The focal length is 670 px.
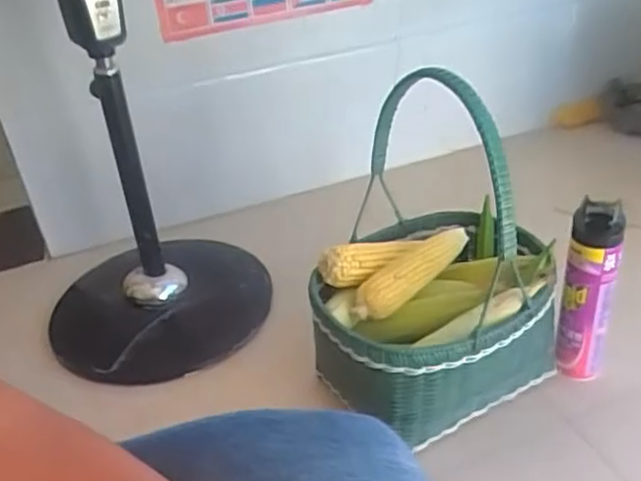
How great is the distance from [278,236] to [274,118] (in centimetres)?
29.2

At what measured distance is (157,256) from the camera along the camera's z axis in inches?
45.83

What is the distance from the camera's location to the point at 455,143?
147.9 cm

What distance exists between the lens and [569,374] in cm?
96.6

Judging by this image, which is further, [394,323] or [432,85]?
[432,85]

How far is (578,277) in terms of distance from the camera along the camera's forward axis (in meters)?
0.88

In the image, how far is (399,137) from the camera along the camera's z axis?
1.38 metres

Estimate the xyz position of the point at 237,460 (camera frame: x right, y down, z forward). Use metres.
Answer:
(-0.036, 0.095, 0.287)

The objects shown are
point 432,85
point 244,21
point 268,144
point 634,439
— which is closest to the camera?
point 634,439

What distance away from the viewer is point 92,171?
1.23 meters

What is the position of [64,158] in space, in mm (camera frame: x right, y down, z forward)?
(-478, -154, 1244)

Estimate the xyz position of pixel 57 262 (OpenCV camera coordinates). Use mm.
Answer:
(-544, 46, 1377)

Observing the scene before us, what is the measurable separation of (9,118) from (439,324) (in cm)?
90.5

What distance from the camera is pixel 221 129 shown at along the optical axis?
145.1 centimetres

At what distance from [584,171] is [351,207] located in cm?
51.1

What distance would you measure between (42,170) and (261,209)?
478 mm

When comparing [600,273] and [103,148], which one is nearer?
[600,273]

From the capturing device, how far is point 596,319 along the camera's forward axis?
0.90 meters

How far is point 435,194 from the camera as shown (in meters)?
1.65

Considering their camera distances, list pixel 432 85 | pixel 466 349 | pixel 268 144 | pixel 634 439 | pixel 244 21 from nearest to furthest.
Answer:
pixel 466 349 < pixel 634 439 < pixel 432 85 < pixel 244 21 < pixel 268 144

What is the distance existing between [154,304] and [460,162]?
0.80m

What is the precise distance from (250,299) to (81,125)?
0.42m

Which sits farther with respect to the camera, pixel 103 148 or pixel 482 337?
pixel 103 148
